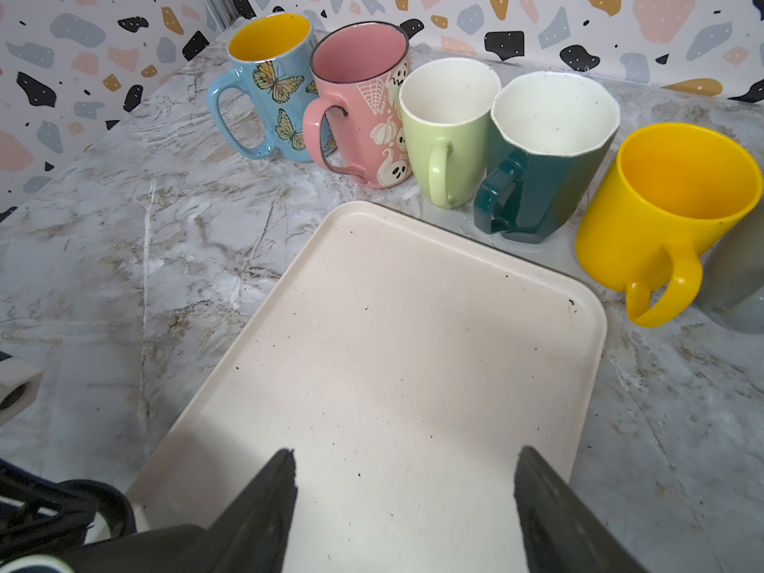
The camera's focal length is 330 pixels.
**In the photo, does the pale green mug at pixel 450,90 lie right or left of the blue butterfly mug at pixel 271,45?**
right

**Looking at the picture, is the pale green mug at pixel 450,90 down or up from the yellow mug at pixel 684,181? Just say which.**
up

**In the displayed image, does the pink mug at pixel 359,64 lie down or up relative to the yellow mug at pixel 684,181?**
up

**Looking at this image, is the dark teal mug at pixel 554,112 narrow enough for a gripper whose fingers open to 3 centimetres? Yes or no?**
no

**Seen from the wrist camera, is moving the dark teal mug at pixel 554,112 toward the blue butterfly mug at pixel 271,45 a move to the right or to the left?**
left

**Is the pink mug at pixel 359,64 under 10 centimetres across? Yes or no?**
yes

